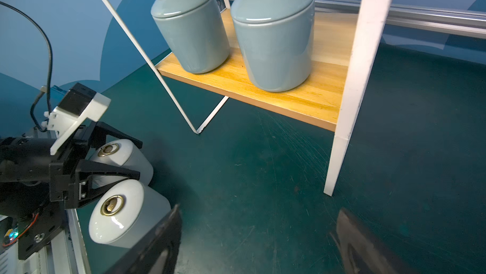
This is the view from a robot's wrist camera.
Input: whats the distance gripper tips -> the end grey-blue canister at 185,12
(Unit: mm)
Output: 203 mm
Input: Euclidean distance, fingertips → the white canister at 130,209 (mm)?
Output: 228 mm
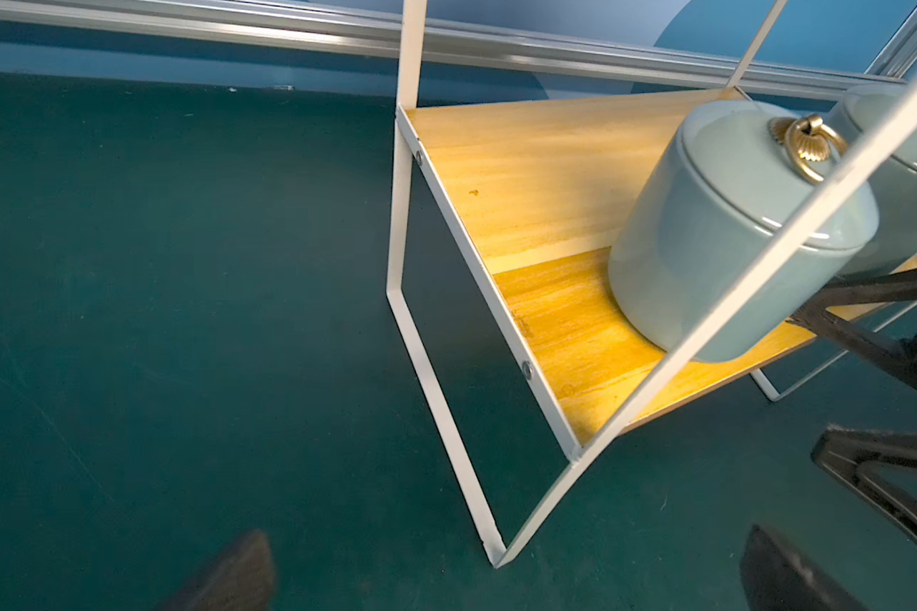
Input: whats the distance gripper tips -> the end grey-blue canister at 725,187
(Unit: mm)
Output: 119 mm
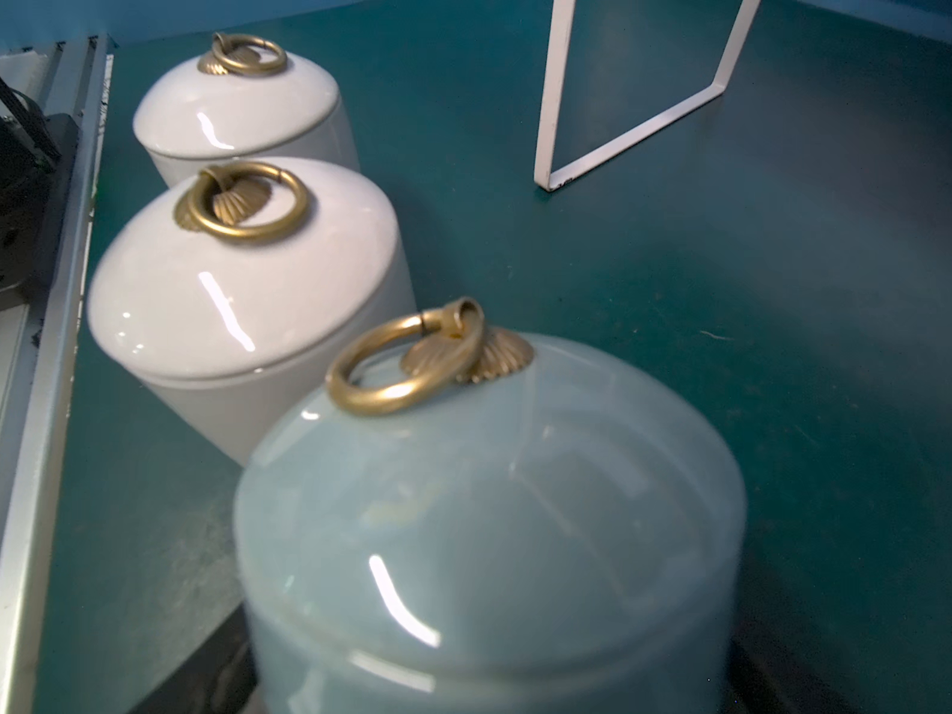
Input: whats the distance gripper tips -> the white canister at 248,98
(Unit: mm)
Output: 162 mm
